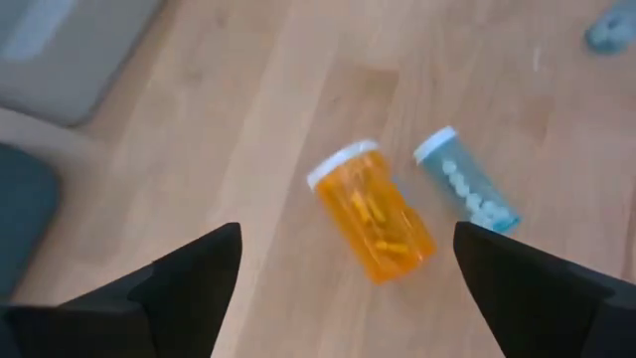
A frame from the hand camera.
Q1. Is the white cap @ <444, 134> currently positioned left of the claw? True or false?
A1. False

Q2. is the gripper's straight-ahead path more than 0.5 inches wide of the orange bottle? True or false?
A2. True

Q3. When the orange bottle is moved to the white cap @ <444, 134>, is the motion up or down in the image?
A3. up

